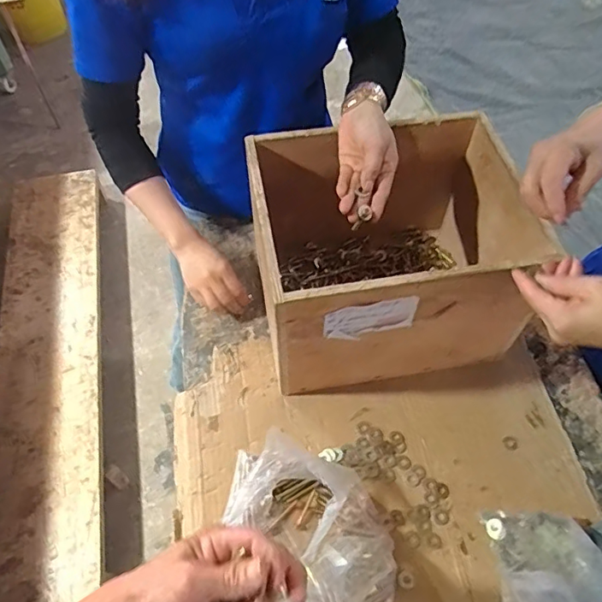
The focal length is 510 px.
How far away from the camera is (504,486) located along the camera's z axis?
644mm

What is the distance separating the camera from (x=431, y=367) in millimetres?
714

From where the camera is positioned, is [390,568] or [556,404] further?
[556,404]

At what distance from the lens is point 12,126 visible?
2070mm

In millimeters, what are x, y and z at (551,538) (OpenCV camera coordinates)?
(291, 275, 596)

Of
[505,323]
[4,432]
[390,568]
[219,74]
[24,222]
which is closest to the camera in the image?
[390,568]

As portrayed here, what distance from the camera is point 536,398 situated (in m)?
0.702

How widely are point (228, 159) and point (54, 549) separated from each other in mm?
991

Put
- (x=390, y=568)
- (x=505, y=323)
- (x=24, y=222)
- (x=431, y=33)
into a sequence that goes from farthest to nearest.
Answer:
(x=431, y=33) → (x=24, y=222) → (x=505, y=323) → (x=390, y=568)

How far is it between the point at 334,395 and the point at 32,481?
932mm

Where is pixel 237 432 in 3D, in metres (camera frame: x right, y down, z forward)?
(-0.085, 0.175, 0.684)

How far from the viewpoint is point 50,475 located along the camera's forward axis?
125.5 cm

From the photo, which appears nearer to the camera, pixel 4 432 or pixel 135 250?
pixel 4 432

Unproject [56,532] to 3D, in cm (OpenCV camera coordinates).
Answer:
(-57.0, 53.8, 119.5)

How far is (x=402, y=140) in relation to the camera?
27.10 inches

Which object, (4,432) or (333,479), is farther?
(4,432)

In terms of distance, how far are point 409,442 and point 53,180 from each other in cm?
160.7

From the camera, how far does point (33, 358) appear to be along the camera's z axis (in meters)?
1.416

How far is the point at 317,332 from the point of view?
0.583 m

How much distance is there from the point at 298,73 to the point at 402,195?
0.233 meters

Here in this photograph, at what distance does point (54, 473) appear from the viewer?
1257mm

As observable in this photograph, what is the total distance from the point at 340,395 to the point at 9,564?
3.152 ft

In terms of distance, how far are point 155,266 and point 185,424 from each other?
1149mm
